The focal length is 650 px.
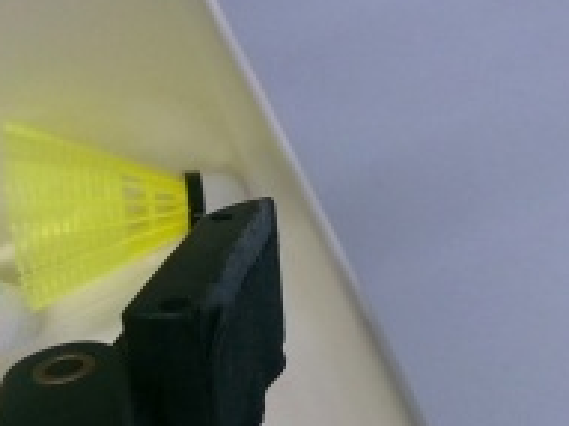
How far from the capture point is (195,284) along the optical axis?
0.09 meters

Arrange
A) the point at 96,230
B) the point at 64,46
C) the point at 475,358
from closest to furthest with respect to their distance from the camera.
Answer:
the point at 96,230
the point at 475,358
the point at 64,46

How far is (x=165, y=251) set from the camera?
268 mm

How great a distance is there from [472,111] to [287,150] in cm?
8.3

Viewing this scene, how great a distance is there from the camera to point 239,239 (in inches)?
3.86

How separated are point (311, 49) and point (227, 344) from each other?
22.9 centimetres

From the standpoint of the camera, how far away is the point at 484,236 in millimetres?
266

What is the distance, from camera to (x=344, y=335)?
259mm

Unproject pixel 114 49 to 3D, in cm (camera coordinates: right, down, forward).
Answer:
(-6.5, -6.5, 28.3)

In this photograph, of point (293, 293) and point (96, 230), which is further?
point (293, 293)

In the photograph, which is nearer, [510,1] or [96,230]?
[96,230]

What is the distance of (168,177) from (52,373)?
0.17 metres

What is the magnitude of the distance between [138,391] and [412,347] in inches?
7.59

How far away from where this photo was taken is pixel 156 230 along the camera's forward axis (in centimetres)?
24.3

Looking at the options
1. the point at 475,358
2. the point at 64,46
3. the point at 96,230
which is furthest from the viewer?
the point at 64,46

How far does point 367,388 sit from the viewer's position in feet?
0.83

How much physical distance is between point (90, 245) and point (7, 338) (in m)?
0.05

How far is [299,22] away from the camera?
29.7cm

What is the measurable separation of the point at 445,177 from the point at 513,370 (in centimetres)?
8.7

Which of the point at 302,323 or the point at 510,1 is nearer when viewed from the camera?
the point at 302,323

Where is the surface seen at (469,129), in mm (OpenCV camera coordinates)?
(81, -37, 278)

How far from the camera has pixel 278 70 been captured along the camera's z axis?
0.957 feet

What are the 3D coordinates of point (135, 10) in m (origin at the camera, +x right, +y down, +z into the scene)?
(-0.059, -0.083, 0.294)
